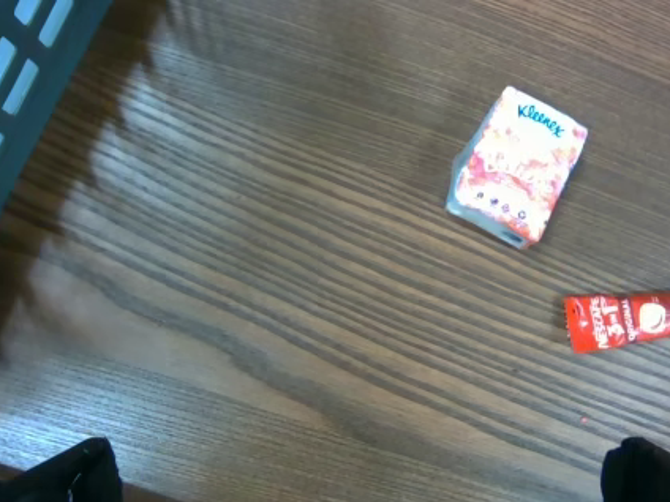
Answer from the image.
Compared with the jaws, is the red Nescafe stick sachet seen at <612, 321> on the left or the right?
Right
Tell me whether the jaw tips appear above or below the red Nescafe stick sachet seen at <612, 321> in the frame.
Below
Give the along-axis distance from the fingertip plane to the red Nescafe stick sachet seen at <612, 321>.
18.9cm
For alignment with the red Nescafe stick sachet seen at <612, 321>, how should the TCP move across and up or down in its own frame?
Right by 14.1cm, down by 7.8cm
